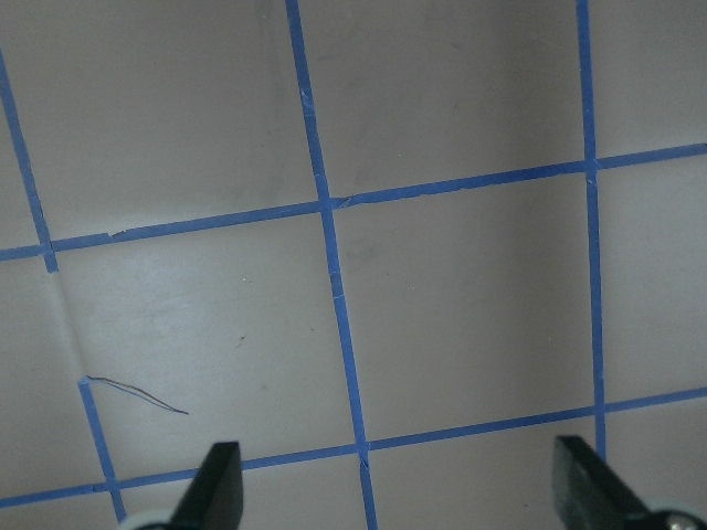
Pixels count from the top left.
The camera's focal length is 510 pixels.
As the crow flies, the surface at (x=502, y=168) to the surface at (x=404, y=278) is 13.0 cm.
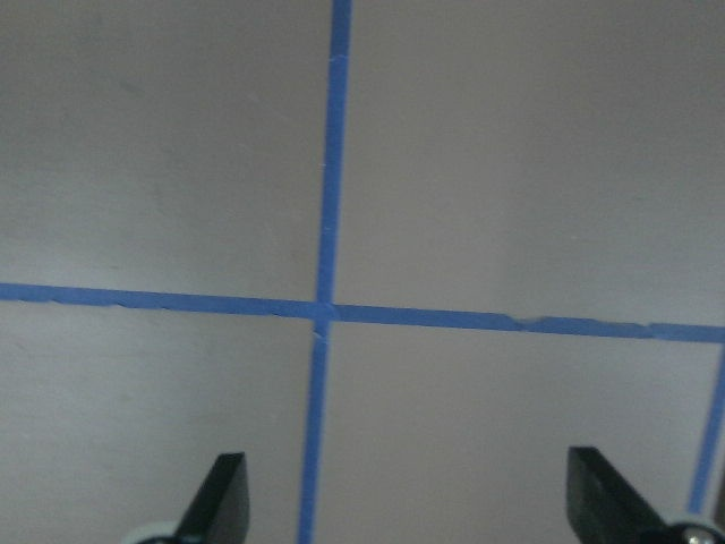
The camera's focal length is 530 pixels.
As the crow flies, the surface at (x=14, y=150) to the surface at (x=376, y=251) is 20.2 cm.
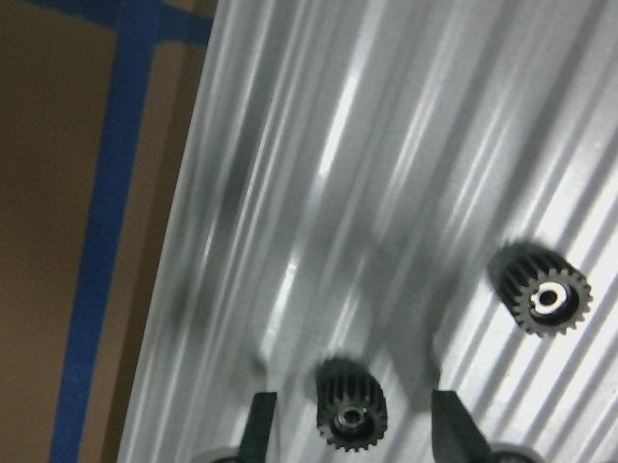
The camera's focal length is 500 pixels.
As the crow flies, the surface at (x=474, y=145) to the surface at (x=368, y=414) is 8.4 cm.
